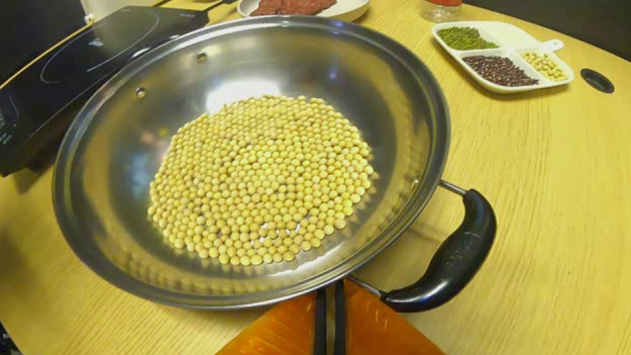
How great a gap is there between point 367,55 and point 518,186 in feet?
0.554

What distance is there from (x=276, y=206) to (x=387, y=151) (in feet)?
0.280

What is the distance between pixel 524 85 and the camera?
27.7 centimetres

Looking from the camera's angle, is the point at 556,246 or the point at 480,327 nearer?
the point at 480,327

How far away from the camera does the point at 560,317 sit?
0.151 metres

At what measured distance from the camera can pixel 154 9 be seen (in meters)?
0.403

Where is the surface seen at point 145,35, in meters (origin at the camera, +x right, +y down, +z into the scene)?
(-0.225, -0.204, 0.342)

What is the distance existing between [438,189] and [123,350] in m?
0.266

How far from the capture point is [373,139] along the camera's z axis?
22.8 centimetres

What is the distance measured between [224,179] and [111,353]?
0.175 m

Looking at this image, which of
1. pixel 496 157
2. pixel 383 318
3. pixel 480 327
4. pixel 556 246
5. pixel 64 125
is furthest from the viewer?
pixel 64 125

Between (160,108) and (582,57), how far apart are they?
0.552 m

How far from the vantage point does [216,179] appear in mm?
226

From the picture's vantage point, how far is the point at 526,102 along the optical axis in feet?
0.921

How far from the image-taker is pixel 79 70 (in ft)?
1.018

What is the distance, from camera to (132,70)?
0.231 metres

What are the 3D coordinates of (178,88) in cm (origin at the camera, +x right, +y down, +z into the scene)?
(-12.3, -8.7, 25.8)

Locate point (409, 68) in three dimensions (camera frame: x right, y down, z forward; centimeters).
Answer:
(6.3, -8.3, 20.0)

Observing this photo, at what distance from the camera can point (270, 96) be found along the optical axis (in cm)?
27.2

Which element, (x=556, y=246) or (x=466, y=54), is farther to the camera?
(x=466, y=54)

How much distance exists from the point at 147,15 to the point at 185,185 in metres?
0.367

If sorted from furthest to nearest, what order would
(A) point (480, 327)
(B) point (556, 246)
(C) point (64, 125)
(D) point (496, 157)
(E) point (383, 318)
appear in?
(C) point (64, 125) → (D) point (496, 157) → (B) point (556, 246) → (A) point (480, 327) → (E) point (383, 318)

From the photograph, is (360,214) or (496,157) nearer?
(360,214)
